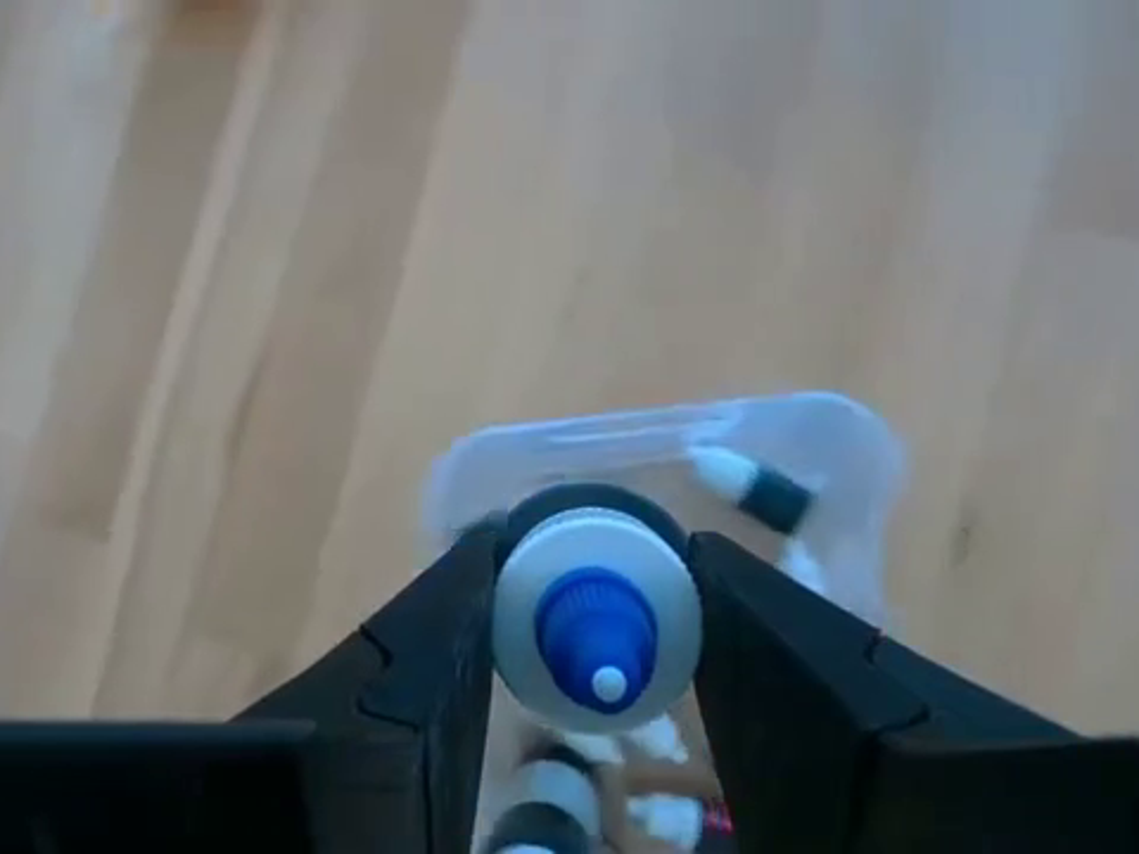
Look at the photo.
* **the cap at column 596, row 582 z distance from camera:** 8.9 centimetres
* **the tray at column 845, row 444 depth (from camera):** 29.5 centimetres
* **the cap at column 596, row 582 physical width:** 1.5 centimetres
